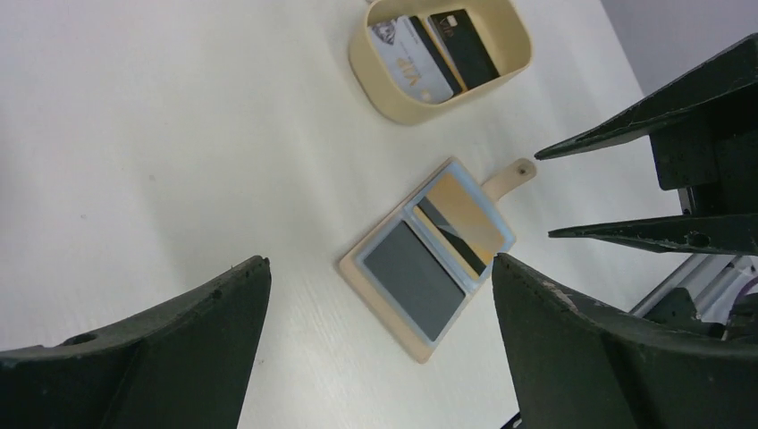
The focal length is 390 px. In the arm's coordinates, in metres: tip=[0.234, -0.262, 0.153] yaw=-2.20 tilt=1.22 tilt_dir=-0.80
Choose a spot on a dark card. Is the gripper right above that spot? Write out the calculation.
Dark card: pixel (453, 24)
Spot straight below the gripper: (294, 296)
Error right in the image ~ 0.135 m
Error up in the image ~ 0.271 m
Image right, in the arm's axes = (cos(yaw), sin(yaw)) = (cos(-2.20), sin(-2.20)) = (-0.589, -0.808)
Image up, in the arm's axes = (-sin(yaw), cos(yaw)) = (0.808, -0.589)
Move = error right * image right + error up * image up = 0.135 * (-0.589, -0.808) + 0.271 * (0.808, -0.589) = (0.139, -0.269) m
Goal = tip + move = (0.234, -0.262) + (0.139, -0.269) = (0.373, -0.531) m
Length of the move = sqrt(0.139**2 + (-0.269)**2) = 0.303 m
Lined up (within 0.02 m)? 0.303 >= 0.02, so no
